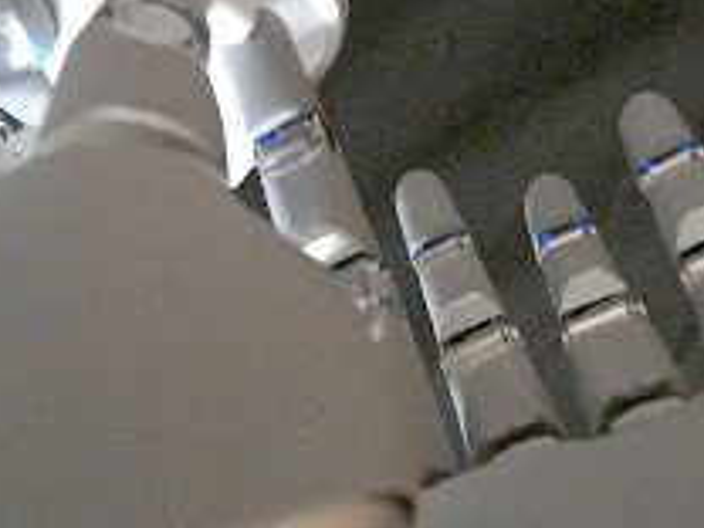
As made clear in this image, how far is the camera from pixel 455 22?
602mm

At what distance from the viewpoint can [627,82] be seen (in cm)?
51.5

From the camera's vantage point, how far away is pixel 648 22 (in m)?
0.505

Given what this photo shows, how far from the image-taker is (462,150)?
0.600 m

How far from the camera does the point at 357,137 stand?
2.183ft

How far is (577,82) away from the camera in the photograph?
53.9 centimetres

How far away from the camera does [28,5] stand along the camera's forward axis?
160 mm
